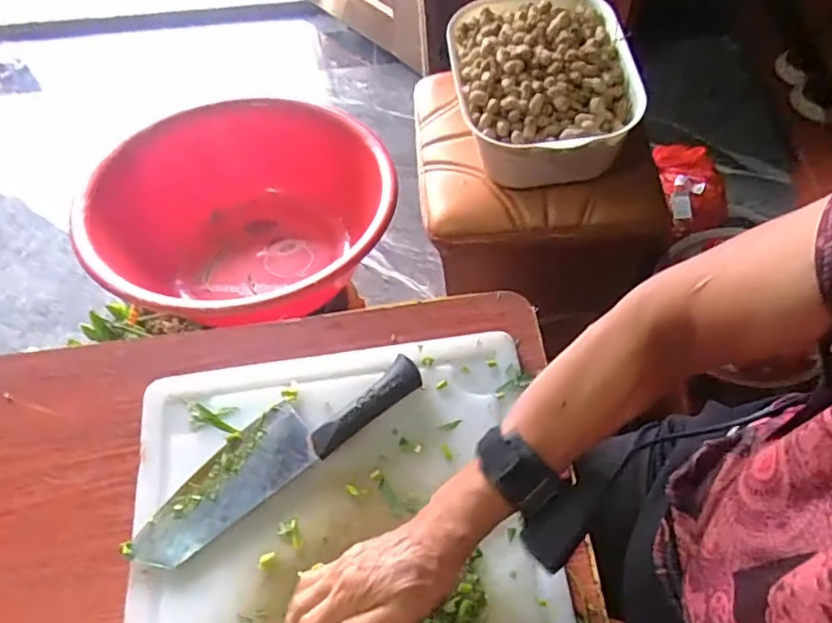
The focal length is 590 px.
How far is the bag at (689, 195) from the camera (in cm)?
133.4
